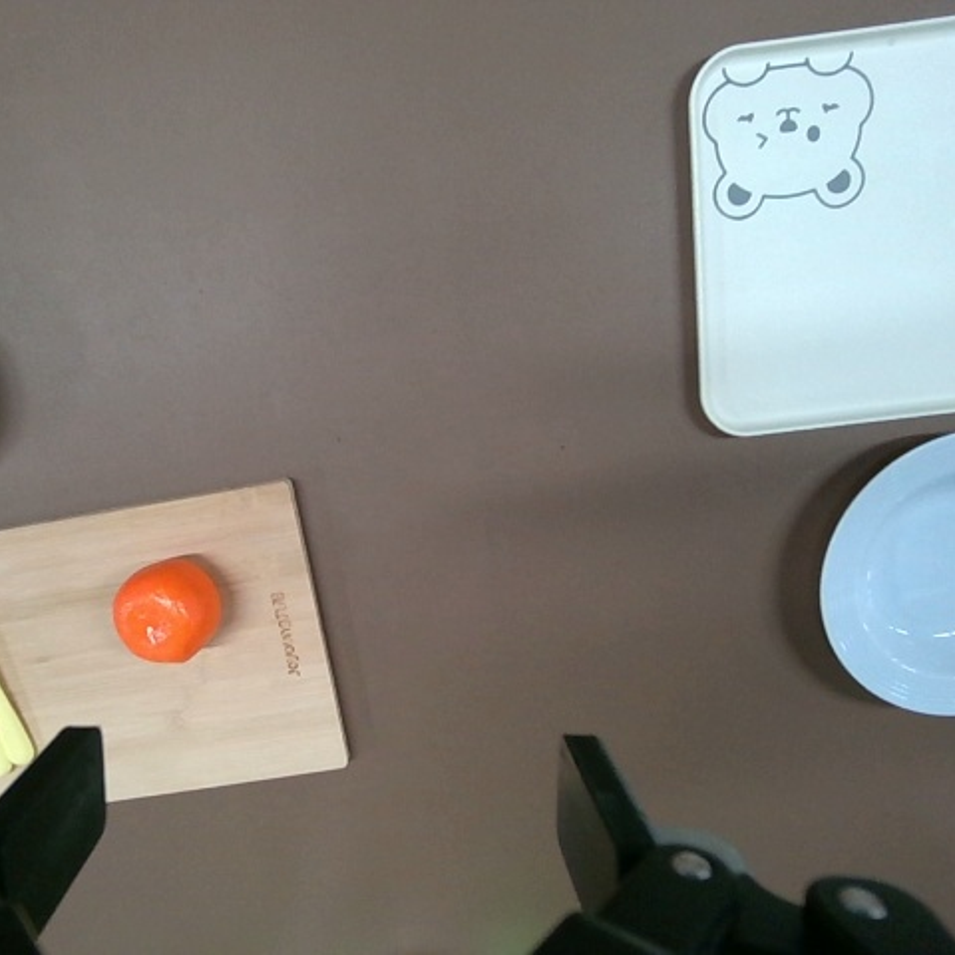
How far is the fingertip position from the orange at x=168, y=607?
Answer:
Close to 392 millimeters.
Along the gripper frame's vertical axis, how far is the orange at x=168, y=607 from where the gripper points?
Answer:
Move the gripper 54 millimeters down.
